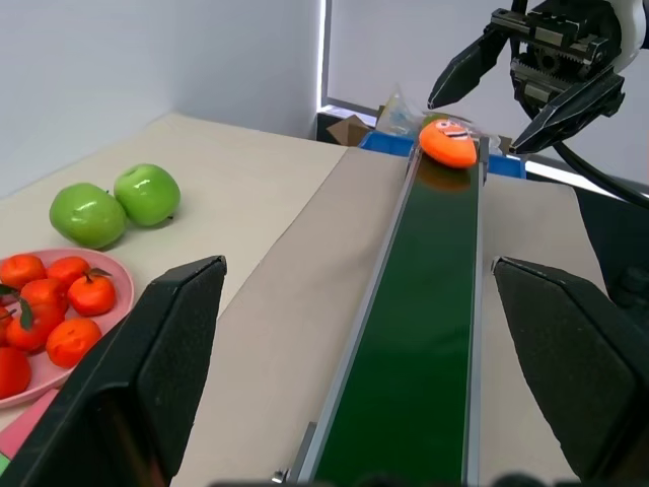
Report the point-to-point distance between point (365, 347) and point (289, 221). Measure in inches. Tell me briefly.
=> About 11.1in apart.
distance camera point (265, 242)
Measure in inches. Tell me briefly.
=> Close to 19.7in.
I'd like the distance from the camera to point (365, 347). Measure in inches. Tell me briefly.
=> About 11.4in.
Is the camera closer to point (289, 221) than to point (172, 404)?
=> no
